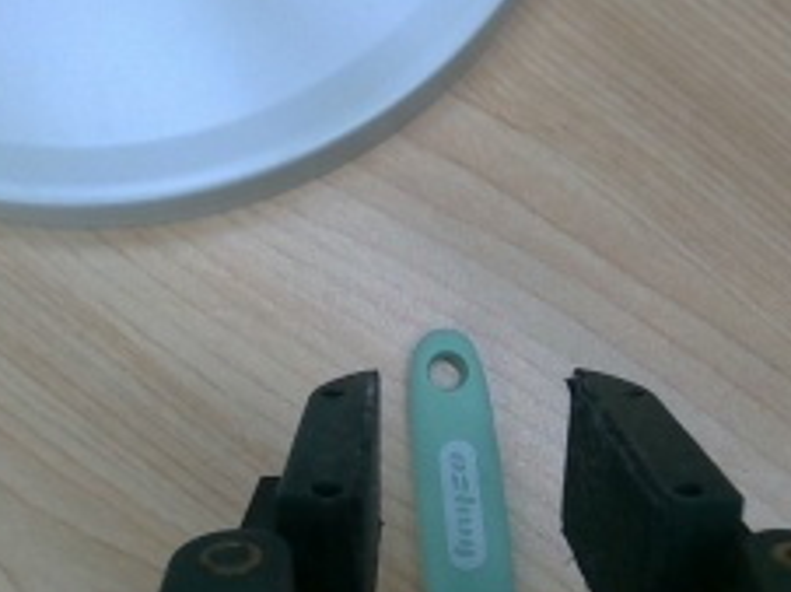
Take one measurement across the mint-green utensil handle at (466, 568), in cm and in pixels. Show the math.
Actual size ≈ 1.7 cm
Edge pixels: (423, 573), (510, 564)
Size in the image = √((510 − 423)² + (573 − 564)²) = 87 px
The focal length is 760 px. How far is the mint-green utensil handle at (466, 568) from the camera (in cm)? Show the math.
Distance = focal length × actual size ÷ size in the image = 760 × 1.7 ÷ 87 = 14.9 cm
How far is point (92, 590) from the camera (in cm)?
15.1
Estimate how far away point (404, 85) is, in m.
0.151
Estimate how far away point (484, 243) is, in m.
0.160
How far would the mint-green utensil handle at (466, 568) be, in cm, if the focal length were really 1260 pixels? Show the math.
Distance = focal length × actual size ÷ size in the image = 1260 × 1.7 ÷ 87 = 24.6 cm
